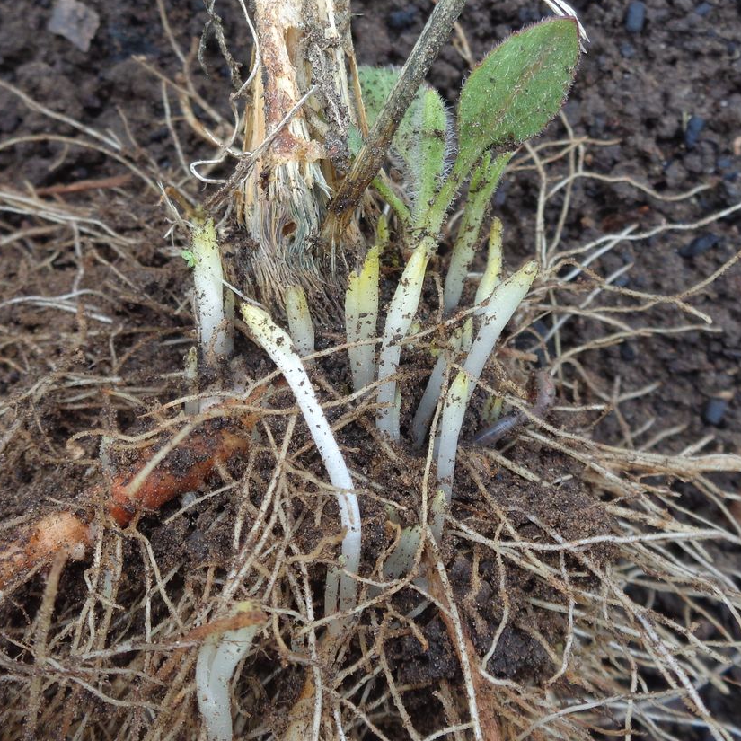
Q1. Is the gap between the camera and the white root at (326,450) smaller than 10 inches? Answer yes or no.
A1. yes

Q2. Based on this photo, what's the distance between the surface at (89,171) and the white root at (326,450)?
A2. The actual distance between the surface at (89,171) and the white root at (326,450) is close to 5.6 inches.

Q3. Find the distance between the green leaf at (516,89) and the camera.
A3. The range from the camera to the green leaf at (516,89) is 7.7 inches.

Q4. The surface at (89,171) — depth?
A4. The depth at the surface at (89,171) is 11.3 inches.

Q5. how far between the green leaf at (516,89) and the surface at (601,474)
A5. As the crow flies, the green leaf at (516,89) to the surface at (601,474) is 3.5 inches.

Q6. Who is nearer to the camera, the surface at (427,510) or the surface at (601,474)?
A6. Looking at the surface at (427,510) and the surface at (601,474), the camera sits closer to the surface at (427,510).

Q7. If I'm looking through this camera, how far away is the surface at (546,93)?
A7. The range from the camera to the surface at (546,93) is 7.6 inches.

